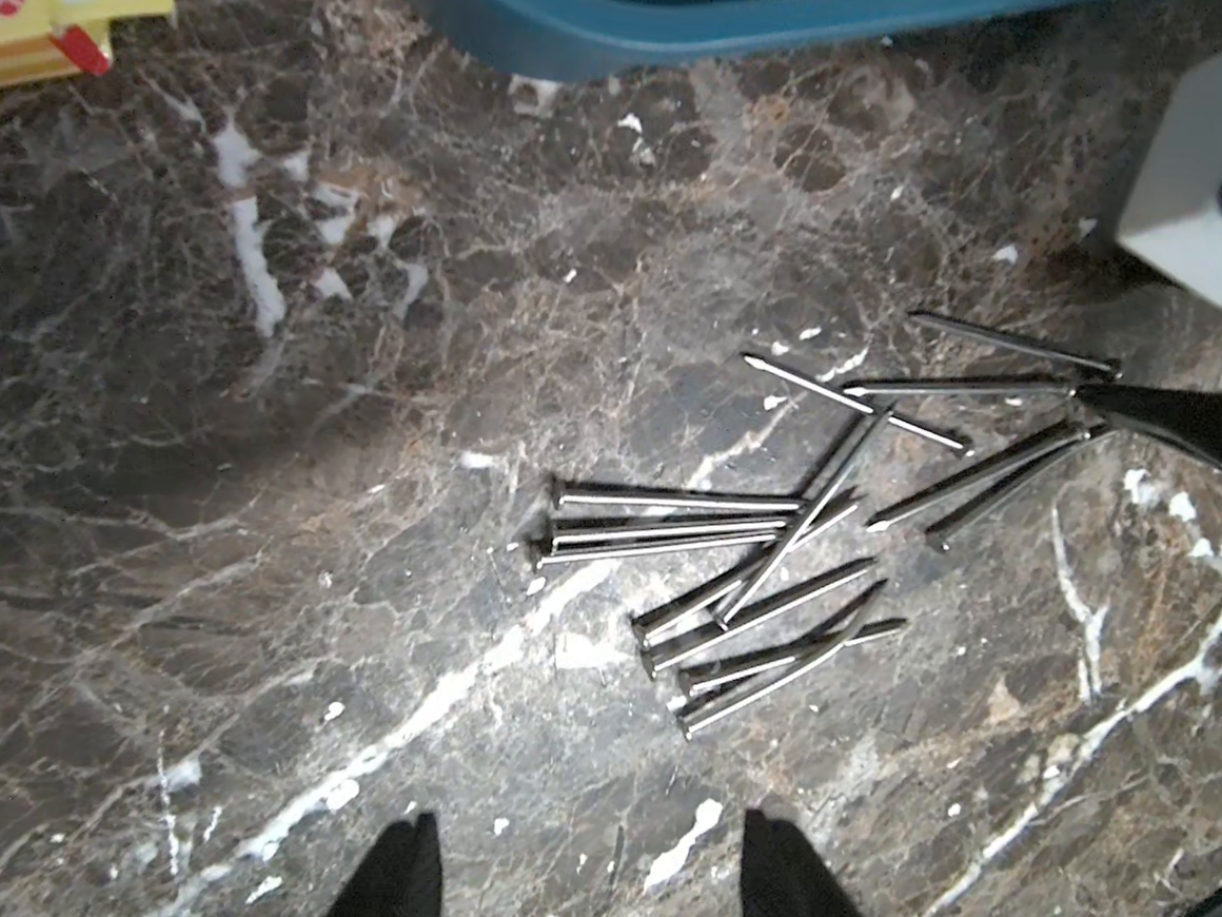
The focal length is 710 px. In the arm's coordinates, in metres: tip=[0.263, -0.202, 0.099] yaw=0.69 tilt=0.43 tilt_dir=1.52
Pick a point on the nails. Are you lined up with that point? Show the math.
Nails: at (749, 560)
Going straight down, the gripper lands at: (494, 615)
Offset right in the image ≈ 0.070 m
Offset up in the image ≈ 0.006 m
Image right, in the arm's axes = (cos(yaw), sin(yaw)) = (cos(0.69), sin(0.69)) = (0.771, 0.637)
Image up, in the arm's axes = (-sin(yaw), cos(yaw)) = (-0.637, 0.771)
Move = offset right × image right + offset up × image up = 0.070 × (0.771, 0.637) + 0.006 × (-0.637, 0.771) = (0.050, 0.049) m
Target = tip + move = (0.263, -0.202) + (0.050, 0.049) = (0.313, -0.153) m
Length of the move = √(0.050² + 0.049²) = 0.070 m
Lined up (within 0.02 m)? 0.070 ≥ 0.02, so no
